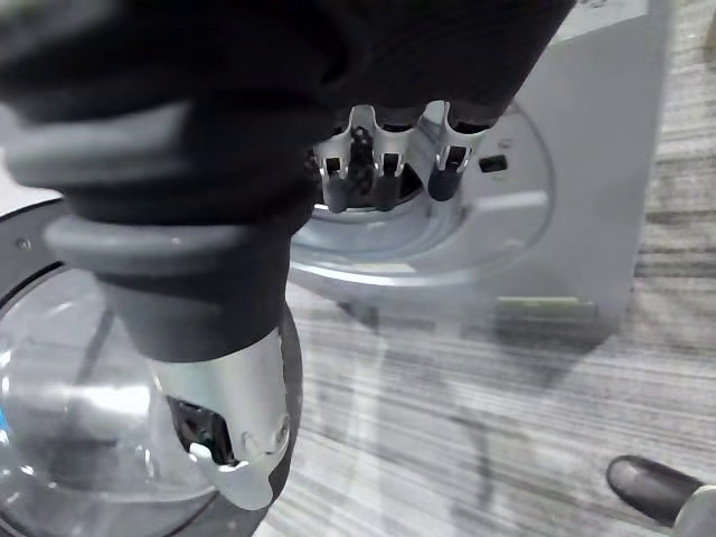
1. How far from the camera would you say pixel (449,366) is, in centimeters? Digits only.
63.8
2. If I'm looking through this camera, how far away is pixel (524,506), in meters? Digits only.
0.516
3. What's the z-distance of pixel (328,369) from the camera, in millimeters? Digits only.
798
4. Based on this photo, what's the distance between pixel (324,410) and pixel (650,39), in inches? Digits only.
30.3
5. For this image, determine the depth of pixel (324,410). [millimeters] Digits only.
770
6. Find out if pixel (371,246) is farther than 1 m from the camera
no
